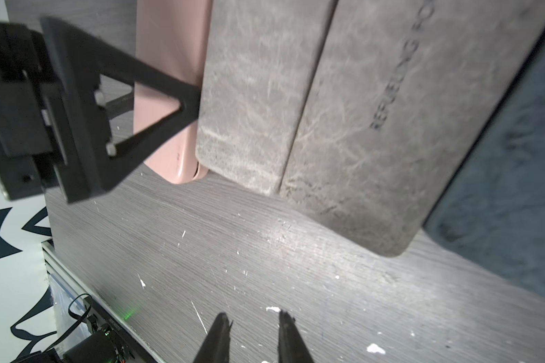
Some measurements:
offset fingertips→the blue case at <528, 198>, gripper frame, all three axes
right by 89 mm, up by 52 mm, forward by 6 mm

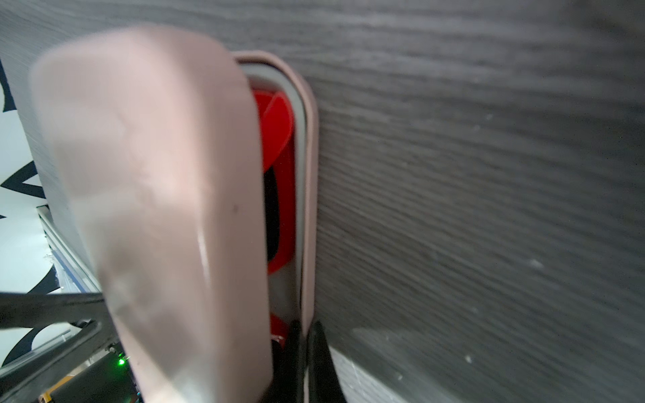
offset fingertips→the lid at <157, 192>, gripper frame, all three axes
left by 35 mm, up by 67 mm, back by 16 mm

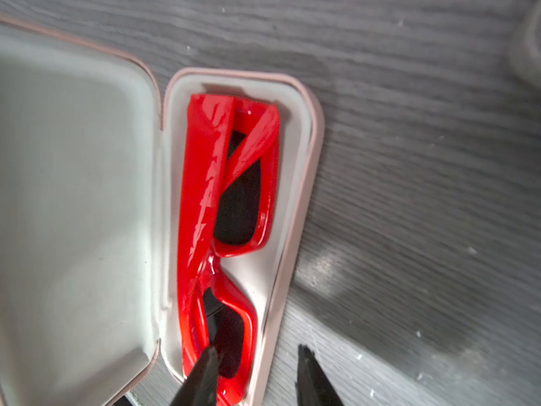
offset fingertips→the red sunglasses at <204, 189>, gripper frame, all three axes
left by 22 mm, up by 57 mm, forward by 22 mm

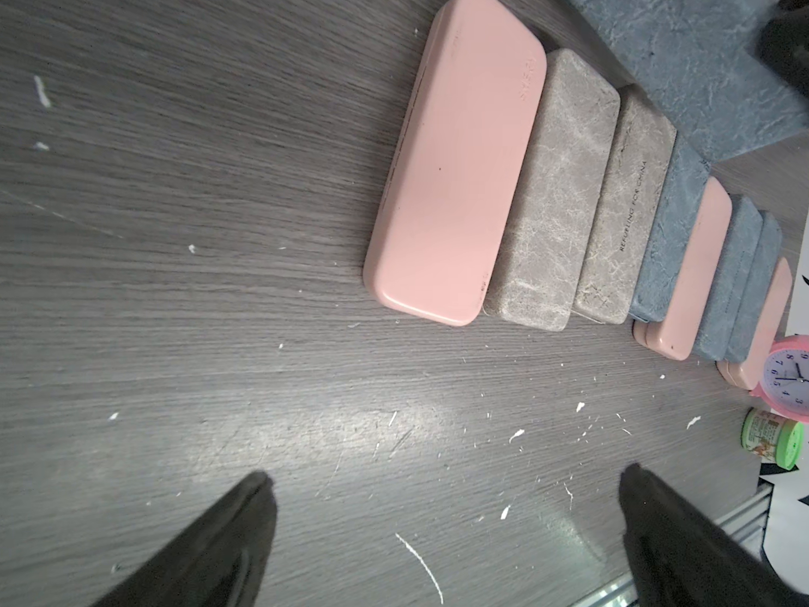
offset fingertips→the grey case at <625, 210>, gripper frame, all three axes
right by 134 mm, up by 14 mm, forward by 200 mm

